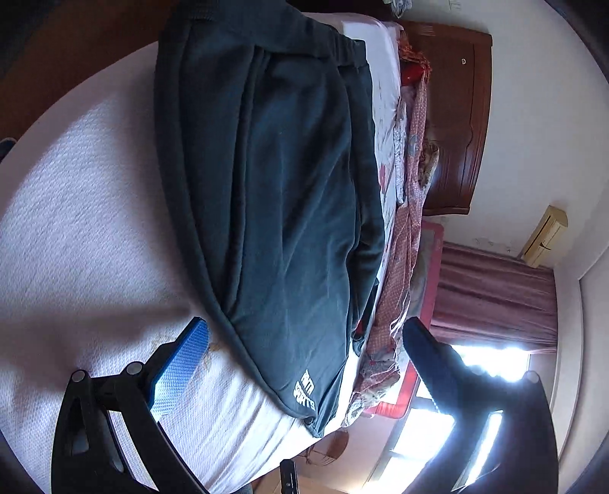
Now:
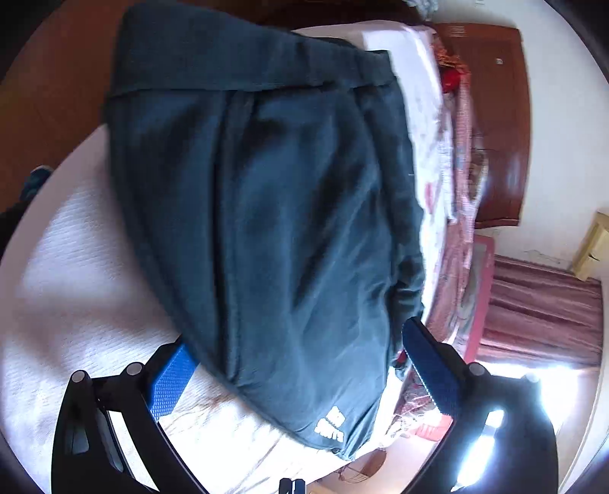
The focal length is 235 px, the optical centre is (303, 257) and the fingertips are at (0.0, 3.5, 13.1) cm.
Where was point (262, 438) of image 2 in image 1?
[246, 400]
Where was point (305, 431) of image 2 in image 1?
[285, 391]
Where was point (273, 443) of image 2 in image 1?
[256, 407]
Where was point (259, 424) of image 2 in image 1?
[244, 382]
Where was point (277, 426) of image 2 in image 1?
[260, 384]
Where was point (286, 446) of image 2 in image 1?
[267, 413]
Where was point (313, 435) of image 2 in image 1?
[291, 398]
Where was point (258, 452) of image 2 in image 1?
[244, 417]
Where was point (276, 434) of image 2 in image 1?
[259, 396]
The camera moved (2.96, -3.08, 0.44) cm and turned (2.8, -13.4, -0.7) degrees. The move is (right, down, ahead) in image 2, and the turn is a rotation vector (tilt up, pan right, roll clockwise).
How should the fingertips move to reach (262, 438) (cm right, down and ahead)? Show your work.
Match in image 1: (246, 400)
Lens distortion: too large to triangulate
Estimated depth ≈ 14.0 cm
Right of the camera ≈ -3.2 cm
Down from the camera ≈ 14.0 cm
From the fingertips = (right, down, depth) - fingertips = (-3.2, 14.0, 14.0) - (0.0, 3.5, 13.1) = (-3.2, 10.5, 0.9) cm
If I closed now, would that point be between the fingertips? no
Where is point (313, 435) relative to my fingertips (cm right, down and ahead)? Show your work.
Match in image 1: (291, 398)
Lens distortion: too large to triangulate
Estimated depth ≈ 20.3 cm
Right of the camera ≈ 1.0 cm
Down from the camera ≈ 19.5 cm
From the fingertips = (right, down, depth) - fingertips = (1.0, 19.5, 20.3) - (0.0, 3.5, 13.1) = (1.0, 16.0, 7.2) cm
If I closed now, would that point be between the fingertips? no
